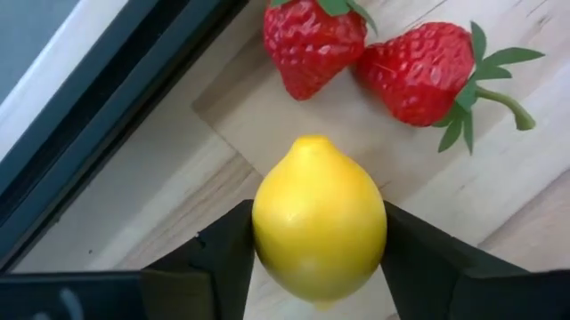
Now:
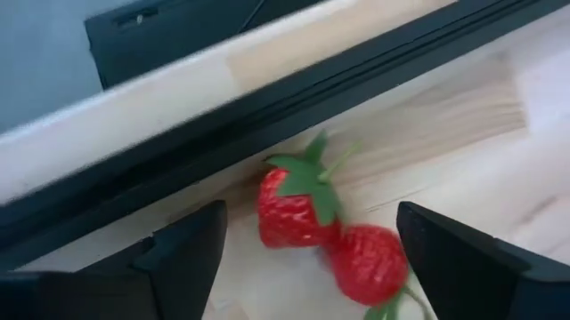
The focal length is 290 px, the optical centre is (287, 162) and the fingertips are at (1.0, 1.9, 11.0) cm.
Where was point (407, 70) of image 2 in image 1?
out of view
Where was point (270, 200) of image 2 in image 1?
[271, 23]
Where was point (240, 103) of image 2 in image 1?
out of view
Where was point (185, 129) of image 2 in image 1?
out of view
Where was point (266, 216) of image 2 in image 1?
[275, 48]
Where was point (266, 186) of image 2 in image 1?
[267, 13]
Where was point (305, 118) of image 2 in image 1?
out of view
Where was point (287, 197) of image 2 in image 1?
[286, 7]
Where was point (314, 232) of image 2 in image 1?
[332, 39]
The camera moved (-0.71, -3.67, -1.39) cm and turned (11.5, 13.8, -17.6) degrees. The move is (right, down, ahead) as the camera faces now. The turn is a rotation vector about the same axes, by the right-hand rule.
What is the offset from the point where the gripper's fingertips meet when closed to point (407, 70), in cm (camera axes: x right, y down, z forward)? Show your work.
Match in image 1: out of view, so can't triangulate
Depth ≈ 11.0 cm
Right of the camera = (x - centre x) * depth / focal length = (407 - 287) * 11.0 / 290 = 4.6 cm
Down from the camera = (y - centre y) * depth / focal length = (70 - 162) * 11.0 / 290 = -3.5 cm
Offset = (right, down, depth) - fingertips = (4.6, -3.5, 11.0) - (1.0, 1.9, 11.0) = (3.6, -5.4, 0.0) cm
If I closed now, would that point be between the fingertips? no
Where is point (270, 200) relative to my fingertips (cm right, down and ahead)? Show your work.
Match in image 1: (271, 23)
Lens distortion: small
Without the rotation = (271, 23) rotated by (-11.5, -13.8, 17.6) degrees = (236, 77)
Parallax in y = 77 - 200 = -123 px
Pixels from centre = 77 - 162 = -85 px
Depth = (focal length * move down - pixels from centre * move ahead) / parallax = (290 * (-3.67) - (-85) * (-1.39)) / (-123) = (-1064.3 - 118.15) / (-123) = -1182.45 / (-123) = 9.6 cm
Right of the camera = (x - centre x) * depth / focal length = (270 - 287) * 9.6 / 290 = -0.6 cm
Down from the camera = (y - centre y) * depth / focal length = (200 - 162) * 9.6 / 290 = 1.3 cm
Offset = (right, down, depth) - fingertips = (-0.6, 1.3, 9.6) - (1.0, 1.9, 11.0) = (-1.6, -0.6, -1.4) cm
If I closed now, would that point be between the fingertips? maybe
